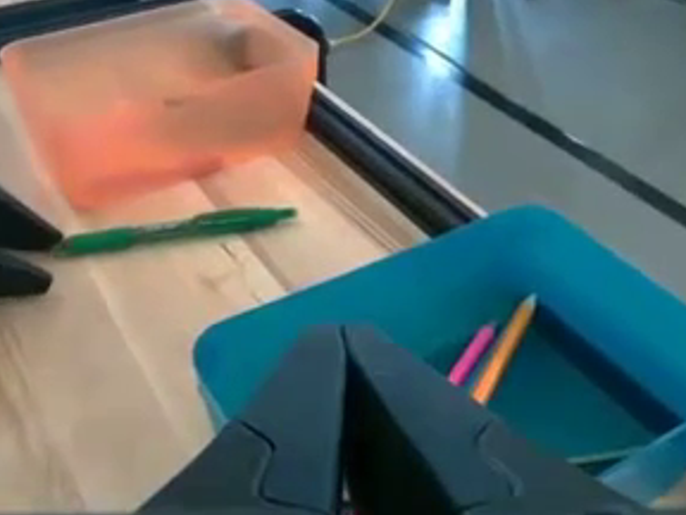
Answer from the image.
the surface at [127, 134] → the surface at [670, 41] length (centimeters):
275
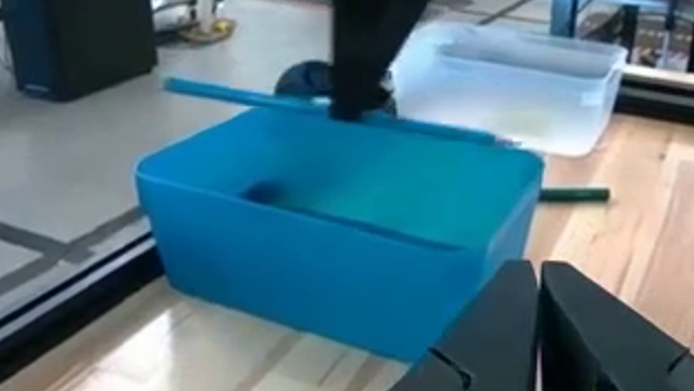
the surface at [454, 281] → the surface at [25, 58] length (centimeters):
333
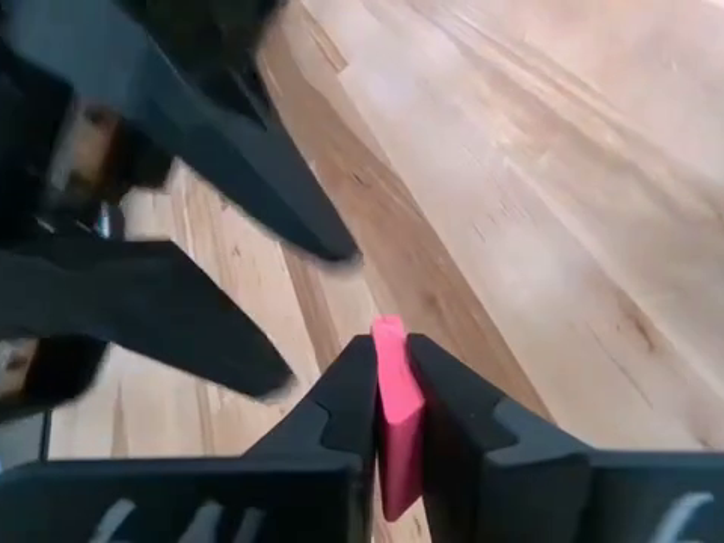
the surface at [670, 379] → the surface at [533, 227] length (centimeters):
7
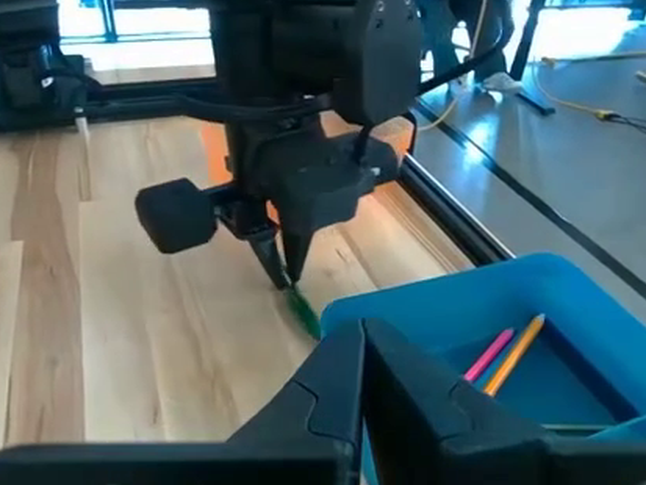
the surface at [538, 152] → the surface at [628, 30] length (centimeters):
234
